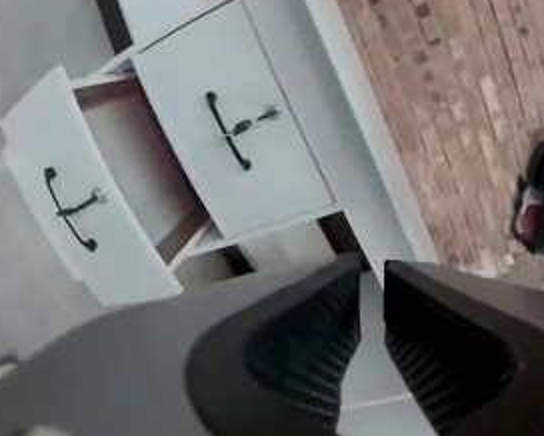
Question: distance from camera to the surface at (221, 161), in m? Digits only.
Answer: 0.432

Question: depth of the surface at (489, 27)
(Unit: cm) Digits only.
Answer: 59.1

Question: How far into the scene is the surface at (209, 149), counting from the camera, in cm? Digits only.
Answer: 42.7

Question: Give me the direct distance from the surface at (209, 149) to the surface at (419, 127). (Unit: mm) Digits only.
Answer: 679

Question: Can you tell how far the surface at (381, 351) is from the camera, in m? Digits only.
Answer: 0.763

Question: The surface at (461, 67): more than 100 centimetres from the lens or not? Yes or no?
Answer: No.

